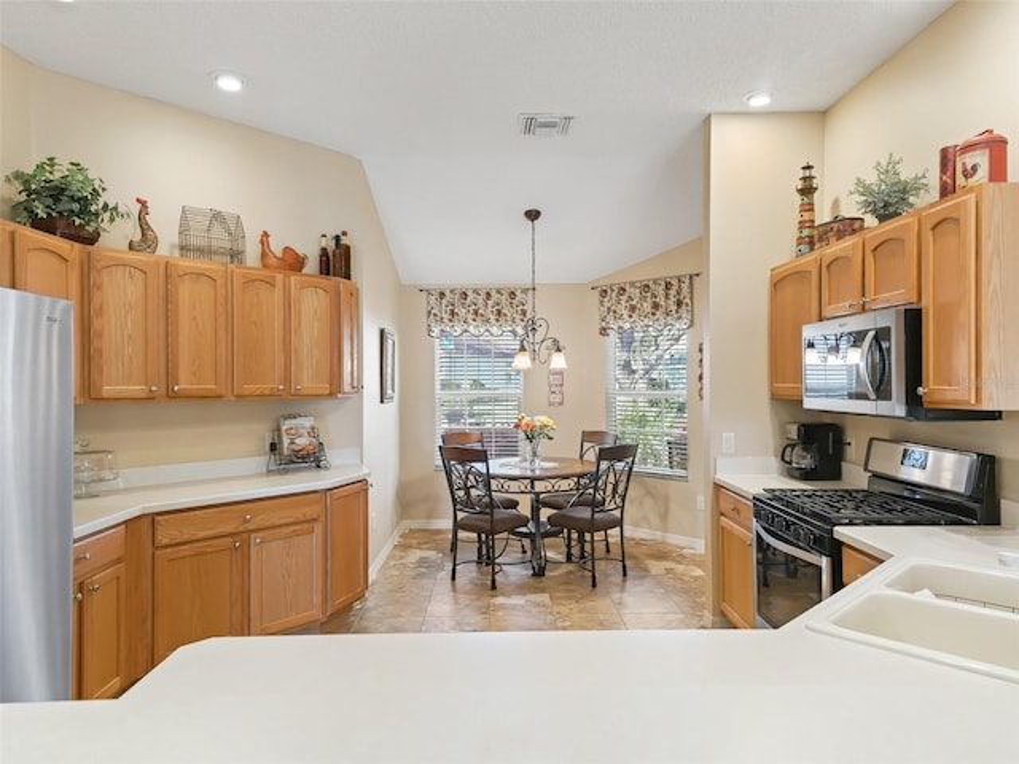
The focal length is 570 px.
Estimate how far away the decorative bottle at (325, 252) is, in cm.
360.5
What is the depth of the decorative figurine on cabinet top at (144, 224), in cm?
298.2
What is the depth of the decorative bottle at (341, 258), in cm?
364.5
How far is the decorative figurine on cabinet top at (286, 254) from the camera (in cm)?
340.7
